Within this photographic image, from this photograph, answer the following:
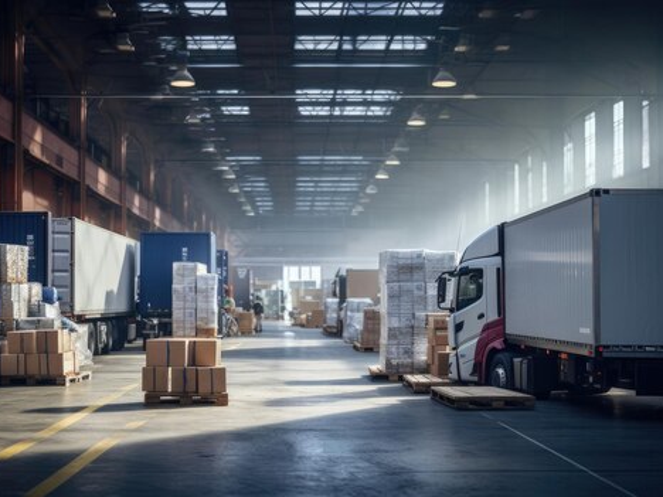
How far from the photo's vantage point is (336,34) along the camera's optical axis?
89.8 feet

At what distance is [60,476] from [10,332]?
10096 mm

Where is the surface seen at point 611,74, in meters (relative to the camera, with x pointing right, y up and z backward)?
(9.42, 5.87, -32.39)

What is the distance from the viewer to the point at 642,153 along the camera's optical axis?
30624 mm

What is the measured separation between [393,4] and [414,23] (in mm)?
1569

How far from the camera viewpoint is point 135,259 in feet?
107

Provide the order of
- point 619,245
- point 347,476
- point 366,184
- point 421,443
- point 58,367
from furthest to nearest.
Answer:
point 366,184, point 58,367, point 619,245, point 421,443, point 347,476

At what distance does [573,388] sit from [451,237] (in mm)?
53437

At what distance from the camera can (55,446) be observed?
979 centimetres

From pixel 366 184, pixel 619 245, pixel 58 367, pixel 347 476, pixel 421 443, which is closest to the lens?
pixel 347 476

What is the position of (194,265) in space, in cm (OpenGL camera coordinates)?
(-405, -50, -2804)

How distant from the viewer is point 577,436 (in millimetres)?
10785

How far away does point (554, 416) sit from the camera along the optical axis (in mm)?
12605

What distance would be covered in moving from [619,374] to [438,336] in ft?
19.9

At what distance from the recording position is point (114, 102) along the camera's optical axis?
37.7 meters

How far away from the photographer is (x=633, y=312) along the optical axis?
1202cm

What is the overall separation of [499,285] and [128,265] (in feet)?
58.7

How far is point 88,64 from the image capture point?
31.5 meters

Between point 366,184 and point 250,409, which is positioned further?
point 366,184

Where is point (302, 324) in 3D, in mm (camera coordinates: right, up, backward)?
(-1684, -4428, -55006)

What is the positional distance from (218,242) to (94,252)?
52.6 metres

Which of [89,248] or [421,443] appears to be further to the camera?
[89,248]

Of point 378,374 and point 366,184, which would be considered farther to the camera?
point 366,184
